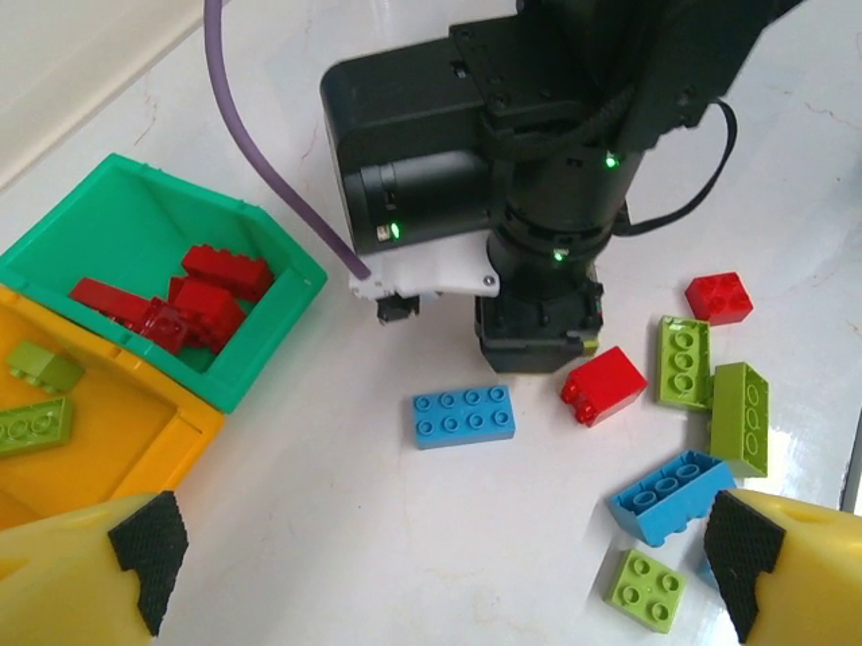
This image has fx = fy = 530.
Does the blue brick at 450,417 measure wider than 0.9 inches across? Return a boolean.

True

